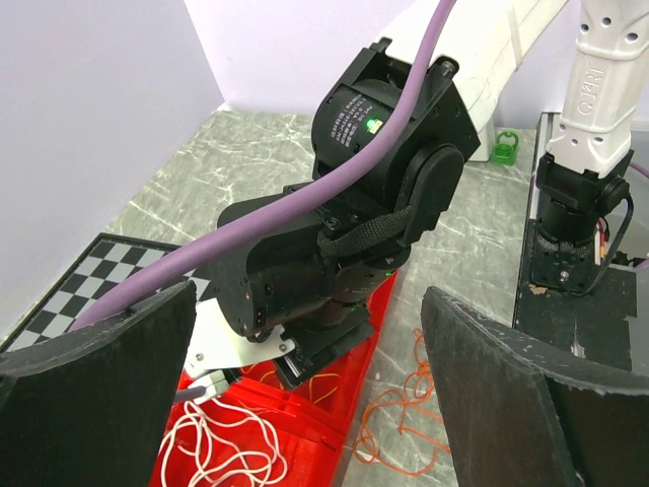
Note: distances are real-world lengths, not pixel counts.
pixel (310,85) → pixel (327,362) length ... 69.1 cm.
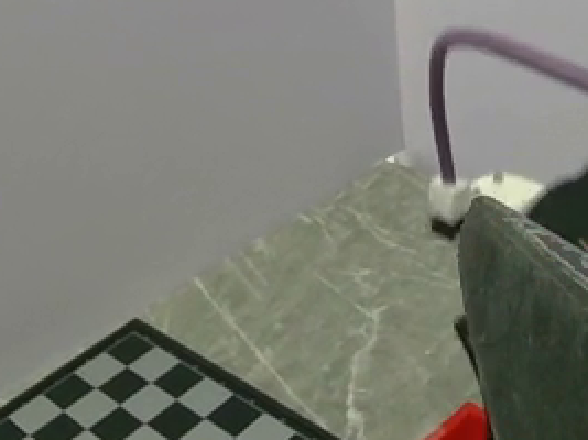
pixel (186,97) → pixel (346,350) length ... 29.4 cm.
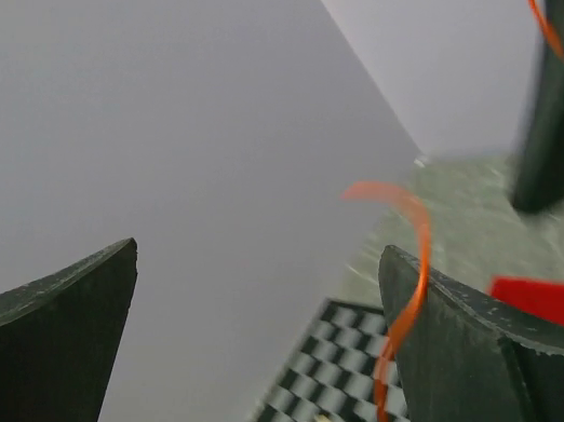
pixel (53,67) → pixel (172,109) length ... 18.9 cm.
